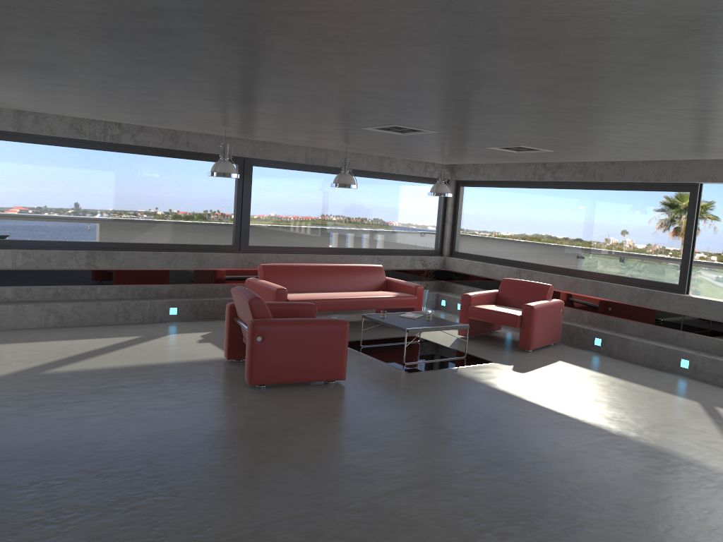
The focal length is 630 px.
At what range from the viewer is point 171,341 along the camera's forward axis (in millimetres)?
7814

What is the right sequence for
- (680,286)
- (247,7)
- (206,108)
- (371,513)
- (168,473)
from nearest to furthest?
1. (247,7)
2. (371,513)
3. (168,473)
4. (206,108)
5. (680,286)

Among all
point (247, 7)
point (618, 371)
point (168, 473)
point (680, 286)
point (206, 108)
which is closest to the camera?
point (247, 7)

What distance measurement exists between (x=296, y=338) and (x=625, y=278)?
17.9ft

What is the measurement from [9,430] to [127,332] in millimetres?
3476

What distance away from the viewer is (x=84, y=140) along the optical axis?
331 inches

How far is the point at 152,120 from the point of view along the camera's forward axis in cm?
710

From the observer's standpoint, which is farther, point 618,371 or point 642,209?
point 642,209

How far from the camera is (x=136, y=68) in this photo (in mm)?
4093

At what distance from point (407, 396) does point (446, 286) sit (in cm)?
616

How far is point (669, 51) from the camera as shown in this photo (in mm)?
2808

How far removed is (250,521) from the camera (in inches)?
142

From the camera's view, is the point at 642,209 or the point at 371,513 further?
the point at 642,209

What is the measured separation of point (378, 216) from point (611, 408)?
19.8 feet

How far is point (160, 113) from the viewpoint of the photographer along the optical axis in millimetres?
6458

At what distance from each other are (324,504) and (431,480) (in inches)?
33.4

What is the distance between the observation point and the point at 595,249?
965 cm

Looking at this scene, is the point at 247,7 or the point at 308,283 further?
the point at 308,283

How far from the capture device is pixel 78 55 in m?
3.82

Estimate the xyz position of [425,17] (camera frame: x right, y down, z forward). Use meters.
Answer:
(0.26, -1.04, 2.57)

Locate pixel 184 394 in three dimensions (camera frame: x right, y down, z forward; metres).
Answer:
(-1.63, 1.14, 5.78)

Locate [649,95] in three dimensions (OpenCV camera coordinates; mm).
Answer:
(1746, -1065, 3801)

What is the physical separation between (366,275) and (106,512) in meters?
6.88
